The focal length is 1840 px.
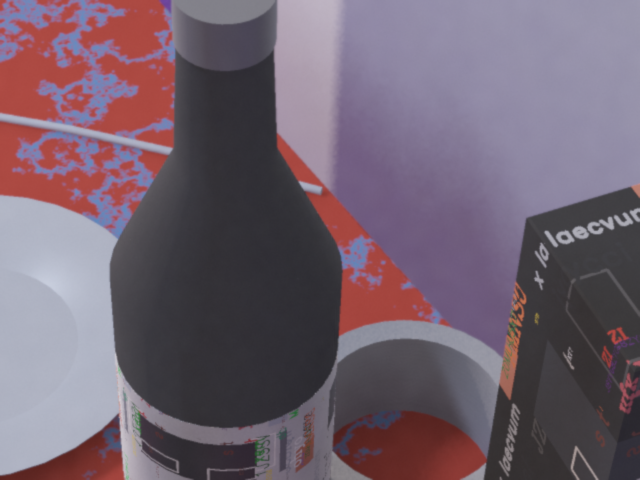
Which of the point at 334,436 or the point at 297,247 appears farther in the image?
the point at 334,436

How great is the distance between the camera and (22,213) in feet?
2.794

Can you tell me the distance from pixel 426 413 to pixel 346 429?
3.6 cm

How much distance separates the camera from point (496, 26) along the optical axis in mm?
1248

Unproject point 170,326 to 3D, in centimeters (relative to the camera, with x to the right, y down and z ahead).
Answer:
(-4.7, 2.7, 57.2)

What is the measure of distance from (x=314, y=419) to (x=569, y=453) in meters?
0.086

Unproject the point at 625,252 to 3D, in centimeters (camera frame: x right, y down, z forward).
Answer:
(9.7, 0.4, 58.5)

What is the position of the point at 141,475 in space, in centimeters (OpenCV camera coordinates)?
(-6.2, 8.2, 64.0)

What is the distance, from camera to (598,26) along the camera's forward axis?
1.144m

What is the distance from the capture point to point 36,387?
0.794 meters

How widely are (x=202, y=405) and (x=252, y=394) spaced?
1.7 centimetres

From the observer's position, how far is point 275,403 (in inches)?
23.46

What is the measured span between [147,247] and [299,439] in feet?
0.306

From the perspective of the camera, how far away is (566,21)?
1.173 m

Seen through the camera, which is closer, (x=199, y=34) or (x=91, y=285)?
(x=199, y=34)

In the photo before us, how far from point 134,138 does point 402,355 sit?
212 mm

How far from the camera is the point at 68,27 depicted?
0.965m

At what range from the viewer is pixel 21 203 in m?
0.854

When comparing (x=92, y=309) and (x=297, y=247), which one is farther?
(x=92, y=309)

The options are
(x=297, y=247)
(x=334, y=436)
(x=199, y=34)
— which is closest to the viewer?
(x=199, y=34)

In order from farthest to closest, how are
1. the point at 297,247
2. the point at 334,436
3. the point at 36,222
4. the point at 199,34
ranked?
the point at 36,222 → the point at 334,436 → the point at 297,247 → the point at 199,34

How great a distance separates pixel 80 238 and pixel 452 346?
19.0 cm

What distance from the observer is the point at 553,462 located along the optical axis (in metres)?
0.630
